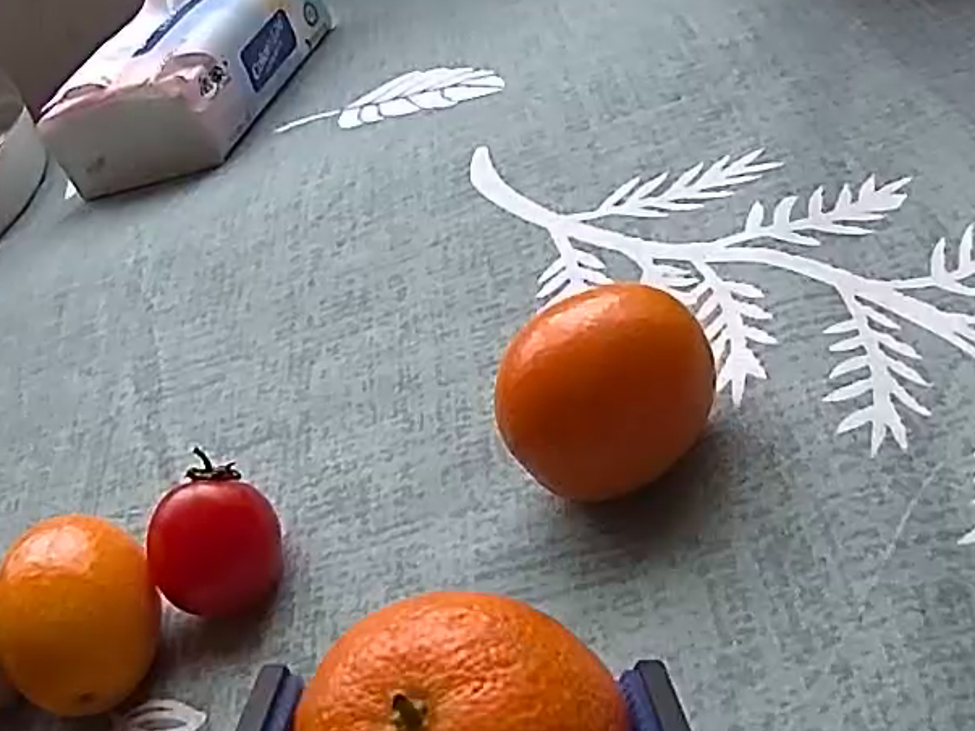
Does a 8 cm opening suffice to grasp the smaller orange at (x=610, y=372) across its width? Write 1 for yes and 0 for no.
1

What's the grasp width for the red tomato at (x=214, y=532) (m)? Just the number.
0.03

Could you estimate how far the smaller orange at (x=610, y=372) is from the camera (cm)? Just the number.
17

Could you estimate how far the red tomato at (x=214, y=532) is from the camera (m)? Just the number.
0.20

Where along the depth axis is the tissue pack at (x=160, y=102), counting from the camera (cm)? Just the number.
38

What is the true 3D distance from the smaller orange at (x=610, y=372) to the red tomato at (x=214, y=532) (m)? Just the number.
0.09

